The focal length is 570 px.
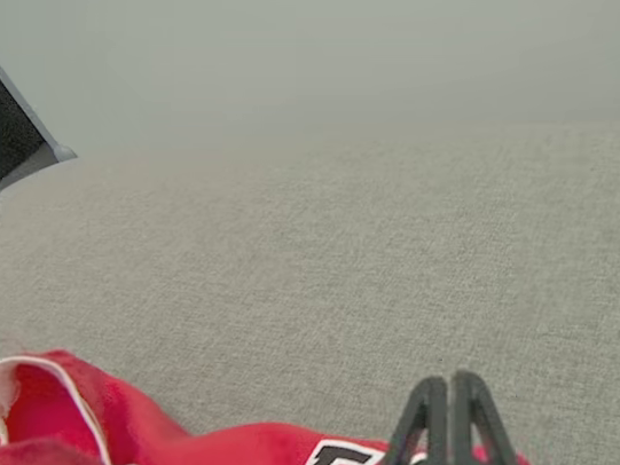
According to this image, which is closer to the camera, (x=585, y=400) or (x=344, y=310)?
(x=585, y=400)

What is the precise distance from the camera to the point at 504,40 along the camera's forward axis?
59.6 centimetres

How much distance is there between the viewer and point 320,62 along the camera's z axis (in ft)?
2.391

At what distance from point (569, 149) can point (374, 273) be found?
138mm

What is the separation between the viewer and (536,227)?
0.809ft

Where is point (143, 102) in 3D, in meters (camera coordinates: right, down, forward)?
(-0.227, -0.177, 0.923)

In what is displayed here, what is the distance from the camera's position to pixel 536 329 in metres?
0.194

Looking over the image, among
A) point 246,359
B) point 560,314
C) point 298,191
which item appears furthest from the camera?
point 298,191

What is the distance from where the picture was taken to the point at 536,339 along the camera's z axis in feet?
0.624

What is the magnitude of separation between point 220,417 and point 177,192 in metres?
0.235

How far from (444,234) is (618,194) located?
0.275 feet

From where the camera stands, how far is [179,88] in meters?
0.873

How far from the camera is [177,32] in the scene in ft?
2.668

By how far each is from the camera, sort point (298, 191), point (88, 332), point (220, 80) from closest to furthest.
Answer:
point (88, 332), point (298, 191), point (220, 80)

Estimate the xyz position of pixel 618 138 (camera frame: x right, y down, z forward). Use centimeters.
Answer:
(16.8, -5.5, 29.8)

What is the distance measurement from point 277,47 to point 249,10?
0.155 feet

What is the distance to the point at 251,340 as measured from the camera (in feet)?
0.830

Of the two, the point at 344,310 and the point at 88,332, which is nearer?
the point at 344,310

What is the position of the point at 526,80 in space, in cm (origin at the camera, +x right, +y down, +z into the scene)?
(22.8, -16.3, 60.6)

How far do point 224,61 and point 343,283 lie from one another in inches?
23.54

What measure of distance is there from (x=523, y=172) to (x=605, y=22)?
1.102ft

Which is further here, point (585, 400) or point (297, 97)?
point (297, 97)

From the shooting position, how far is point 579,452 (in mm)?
149
